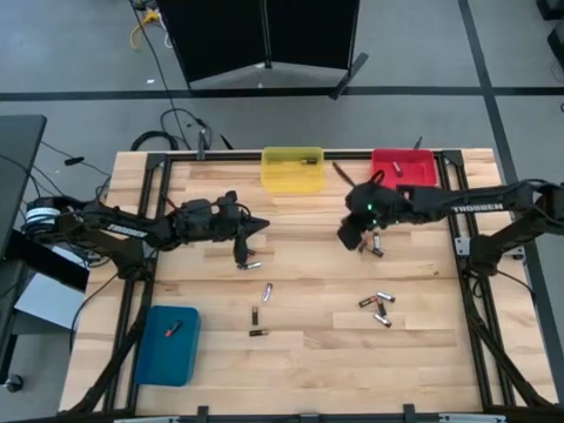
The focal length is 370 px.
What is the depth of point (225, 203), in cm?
88.2
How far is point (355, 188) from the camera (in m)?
0.886
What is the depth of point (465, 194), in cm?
73.6
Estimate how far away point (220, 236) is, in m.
0.910
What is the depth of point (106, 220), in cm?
72.8
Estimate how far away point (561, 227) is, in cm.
67.6
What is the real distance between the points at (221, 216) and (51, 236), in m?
0.341
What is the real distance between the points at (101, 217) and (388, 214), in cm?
58.9
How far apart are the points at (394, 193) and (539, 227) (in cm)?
27.6
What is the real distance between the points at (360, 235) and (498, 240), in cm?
31.3
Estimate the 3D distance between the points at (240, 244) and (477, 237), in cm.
57.6
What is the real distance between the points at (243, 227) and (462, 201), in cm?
49.7
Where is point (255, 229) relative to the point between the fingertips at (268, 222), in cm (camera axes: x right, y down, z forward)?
-3.1, 1.7, -1.7
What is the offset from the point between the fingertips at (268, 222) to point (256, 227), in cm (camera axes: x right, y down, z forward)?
-2.7, 1.1, -2.7
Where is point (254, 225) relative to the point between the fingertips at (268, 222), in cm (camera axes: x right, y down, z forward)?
-3.3, 0.5, -2.8
